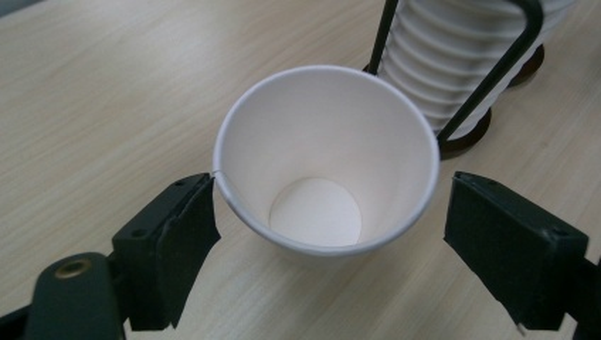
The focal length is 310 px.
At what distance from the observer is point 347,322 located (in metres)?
0.175

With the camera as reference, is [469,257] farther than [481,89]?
No

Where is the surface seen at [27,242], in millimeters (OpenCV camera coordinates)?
(-176, 47, 197)

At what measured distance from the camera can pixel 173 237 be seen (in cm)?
7.2

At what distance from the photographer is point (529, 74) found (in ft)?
0.856

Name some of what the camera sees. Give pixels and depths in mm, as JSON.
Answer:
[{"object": "cup", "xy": [319, 155], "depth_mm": 193}]

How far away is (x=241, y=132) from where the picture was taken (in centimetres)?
14.6

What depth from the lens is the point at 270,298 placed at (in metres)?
0.181

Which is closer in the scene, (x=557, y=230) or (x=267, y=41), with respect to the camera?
(x=557, y=230)

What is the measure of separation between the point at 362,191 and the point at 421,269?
0.060m

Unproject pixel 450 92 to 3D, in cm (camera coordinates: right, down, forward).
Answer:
(8.7, -4.5, 17.9)

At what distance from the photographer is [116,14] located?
1.017 feet

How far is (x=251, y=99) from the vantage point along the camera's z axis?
0.142m

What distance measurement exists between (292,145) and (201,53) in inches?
6.47

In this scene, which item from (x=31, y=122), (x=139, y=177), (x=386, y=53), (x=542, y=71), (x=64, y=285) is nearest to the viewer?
(x=64, y=285)

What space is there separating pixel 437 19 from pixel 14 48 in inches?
14.06

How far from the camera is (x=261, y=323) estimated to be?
0.174 m

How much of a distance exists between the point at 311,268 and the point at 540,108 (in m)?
0.236
